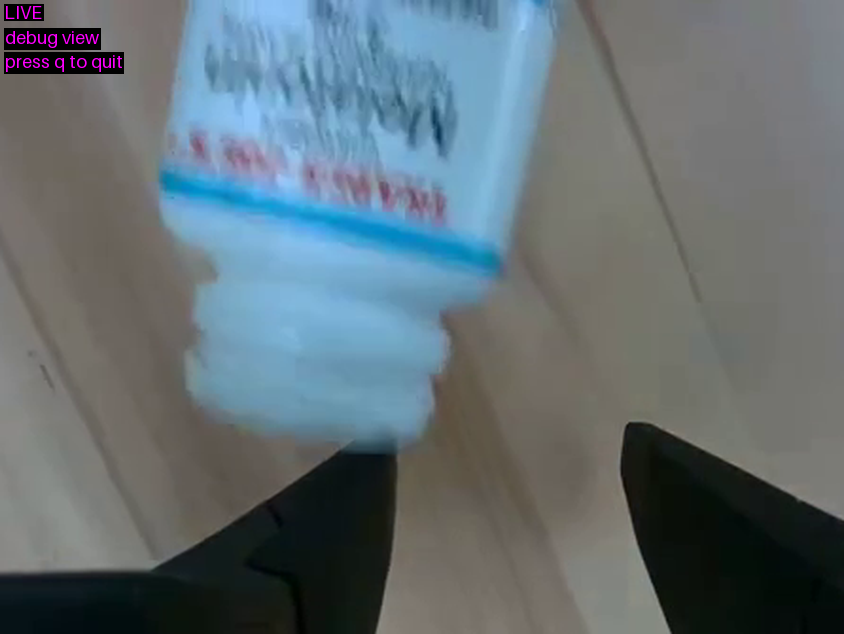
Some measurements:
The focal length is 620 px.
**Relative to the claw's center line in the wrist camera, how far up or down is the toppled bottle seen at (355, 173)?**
Up 2.0 inches.

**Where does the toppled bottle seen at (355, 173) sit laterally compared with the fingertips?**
Left 0.9 inches.

